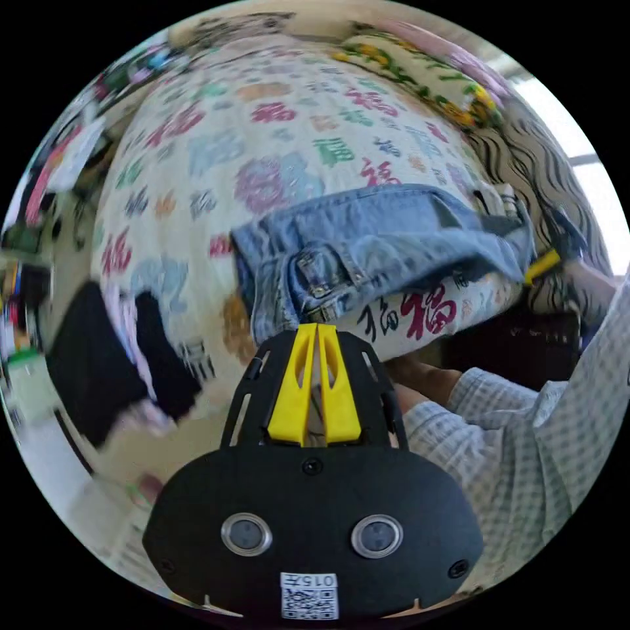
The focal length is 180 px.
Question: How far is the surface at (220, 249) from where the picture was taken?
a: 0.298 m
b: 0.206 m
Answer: a

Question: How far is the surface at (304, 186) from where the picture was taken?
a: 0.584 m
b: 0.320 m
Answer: b

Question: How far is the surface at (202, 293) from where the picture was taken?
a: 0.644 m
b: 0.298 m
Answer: b

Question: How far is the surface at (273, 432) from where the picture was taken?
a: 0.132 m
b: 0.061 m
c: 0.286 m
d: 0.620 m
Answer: b

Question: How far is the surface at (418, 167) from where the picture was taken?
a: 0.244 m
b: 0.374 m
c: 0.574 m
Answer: b

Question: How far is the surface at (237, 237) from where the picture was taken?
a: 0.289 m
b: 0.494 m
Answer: a

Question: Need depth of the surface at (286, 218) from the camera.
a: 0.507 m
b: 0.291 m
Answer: b

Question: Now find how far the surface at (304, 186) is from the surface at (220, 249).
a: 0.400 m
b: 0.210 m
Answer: b

